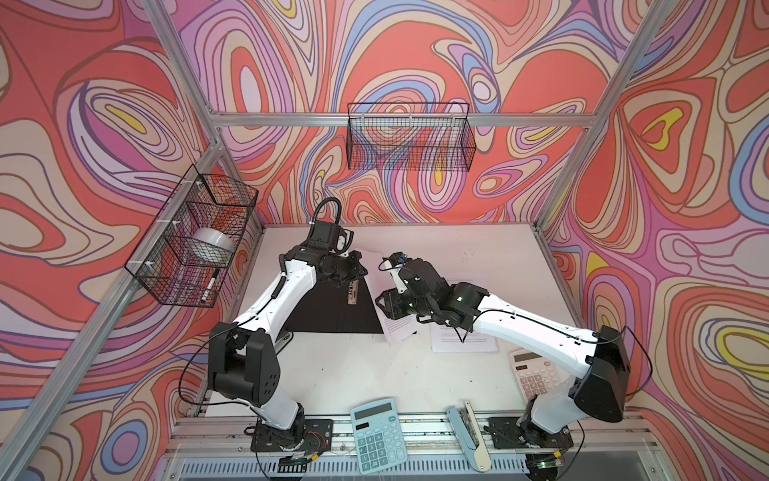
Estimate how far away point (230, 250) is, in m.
0.728
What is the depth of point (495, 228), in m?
1.269
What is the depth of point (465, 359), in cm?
87.9
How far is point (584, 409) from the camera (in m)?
0.473
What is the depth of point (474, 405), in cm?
80.1
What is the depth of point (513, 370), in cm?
84.1
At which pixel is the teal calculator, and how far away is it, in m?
(377, 432), 0.733 m
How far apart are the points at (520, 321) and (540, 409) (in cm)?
26.0
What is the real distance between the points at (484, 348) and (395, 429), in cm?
35.6
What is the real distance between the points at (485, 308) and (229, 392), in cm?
43.9
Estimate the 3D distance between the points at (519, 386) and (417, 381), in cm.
28.1
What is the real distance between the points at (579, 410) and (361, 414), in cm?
49.4
